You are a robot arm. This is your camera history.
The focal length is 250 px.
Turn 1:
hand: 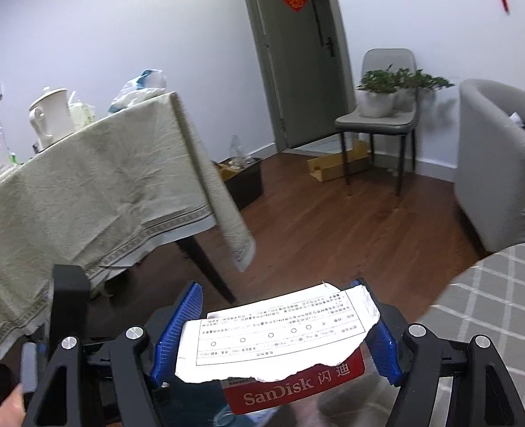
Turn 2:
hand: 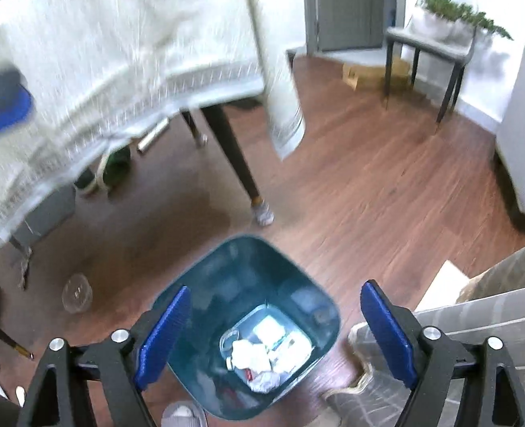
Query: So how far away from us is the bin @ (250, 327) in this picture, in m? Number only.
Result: 0.552
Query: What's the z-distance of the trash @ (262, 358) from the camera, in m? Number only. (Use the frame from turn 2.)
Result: 0.470
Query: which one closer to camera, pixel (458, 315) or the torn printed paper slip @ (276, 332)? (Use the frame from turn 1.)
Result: torn printed paper slip @ (276, 332)
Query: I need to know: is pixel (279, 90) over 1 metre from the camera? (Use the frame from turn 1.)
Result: yes
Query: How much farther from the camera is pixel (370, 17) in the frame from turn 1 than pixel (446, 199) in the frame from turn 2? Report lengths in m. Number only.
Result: 0.370
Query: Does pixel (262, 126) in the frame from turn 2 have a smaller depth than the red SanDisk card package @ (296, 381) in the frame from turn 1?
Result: no
